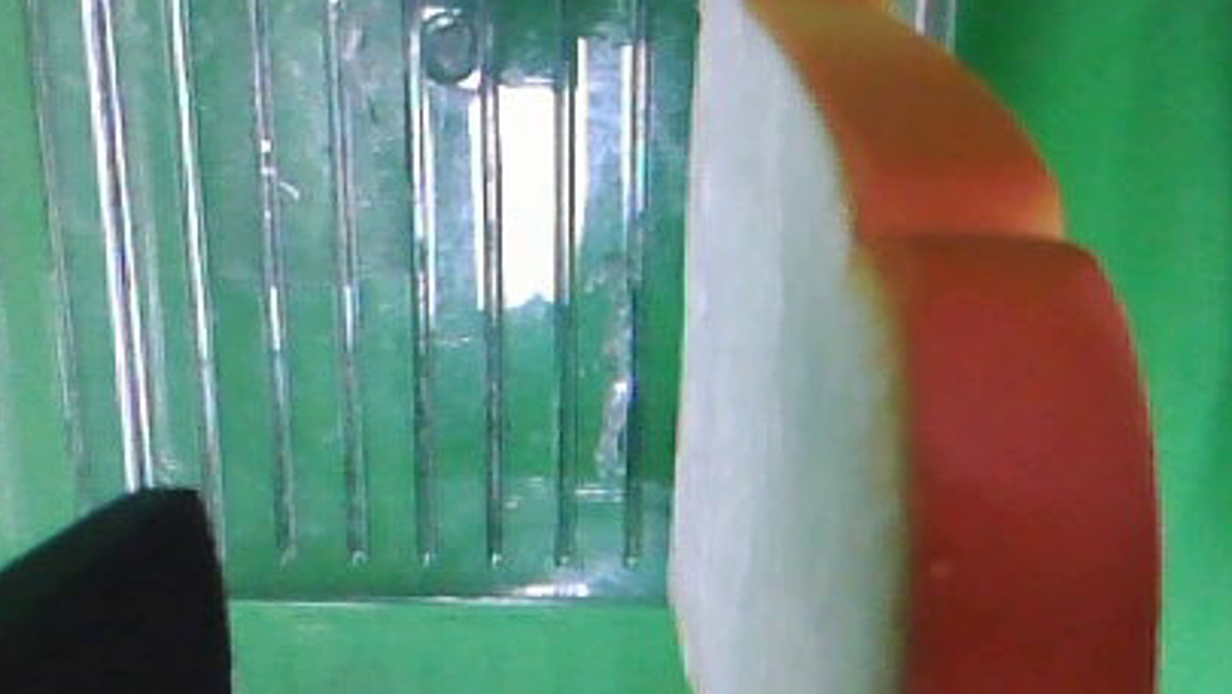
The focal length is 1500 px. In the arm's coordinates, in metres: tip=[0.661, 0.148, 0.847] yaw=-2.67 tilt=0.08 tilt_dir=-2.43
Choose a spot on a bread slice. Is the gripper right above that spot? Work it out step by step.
Bread slice: pixel (917, 522)
Where the gripper would land: (826, 583)
Offset right in the picture ≈ 0.004 m
Offset up in the picture ≈ 0.016 m
Picture right, in the arm's axes = (cos(yaw), sin(yaw)) = (cos(-2.67), sin(-2.67)) = (-0.891, -0.454)
Picture up, in the arm's axes = (-sin(yaw), cos(yaw)) = (0.454, -0.891)
Move = offset right · picture right + offset up · picture up = 0.004 · (-0.891, -0.454) + 0.016 · (0.454, -0.891) = (0.004, -0.016) m
Target = tip + move = (0.661, 0.148) + (0.004, -0.016) = (0.665, 0.132) m
Length of the move = √(0.004² + (-0.016)²) = 0.016 m
Lined up (within 0.02 m)? 0.016 < 0.02, so yes
